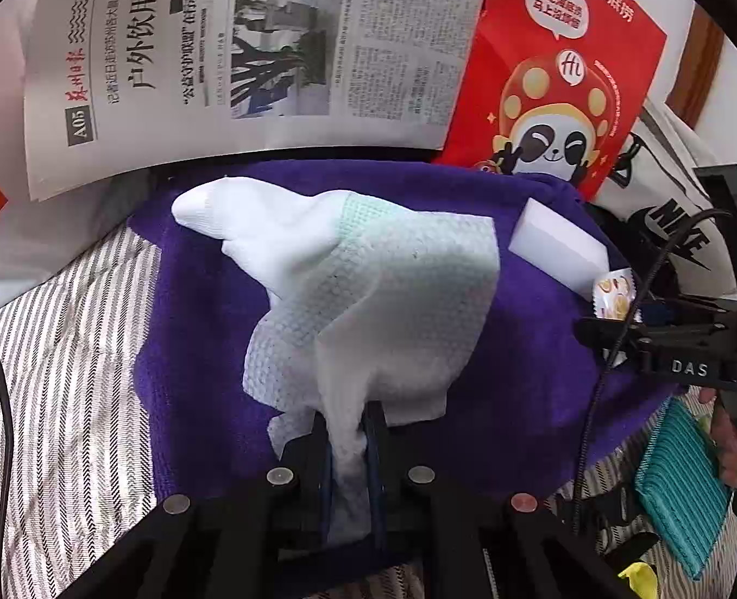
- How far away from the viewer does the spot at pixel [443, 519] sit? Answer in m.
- 0.06 meters
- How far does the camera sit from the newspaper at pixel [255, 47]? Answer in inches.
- 5 inches
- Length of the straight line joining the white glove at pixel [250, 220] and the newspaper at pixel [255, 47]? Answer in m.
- 0.11 meters
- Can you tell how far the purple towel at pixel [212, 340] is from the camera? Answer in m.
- 0.13 meters
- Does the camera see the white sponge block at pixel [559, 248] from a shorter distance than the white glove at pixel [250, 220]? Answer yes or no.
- no
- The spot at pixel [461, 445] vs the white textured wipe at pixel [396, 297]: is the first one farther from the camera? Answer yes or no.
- yes
